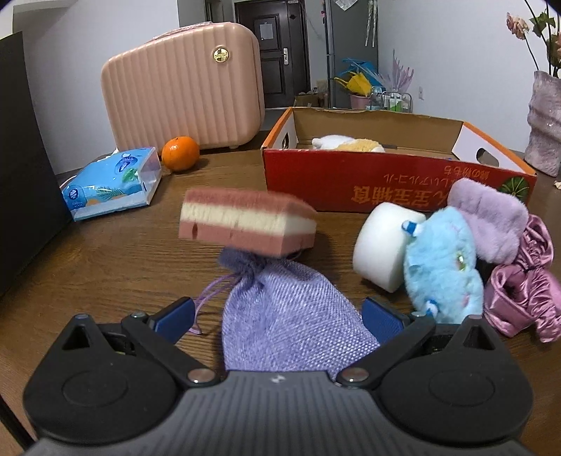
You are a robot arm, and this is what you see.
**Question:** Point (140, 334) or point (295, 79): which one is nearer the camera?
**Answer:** point (140, 334)

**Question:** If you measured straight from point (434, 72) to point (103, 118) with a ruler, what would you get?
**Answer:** 327.0 cm

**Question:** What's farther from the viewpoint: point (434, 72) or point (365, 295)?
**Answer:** point (434, 72)

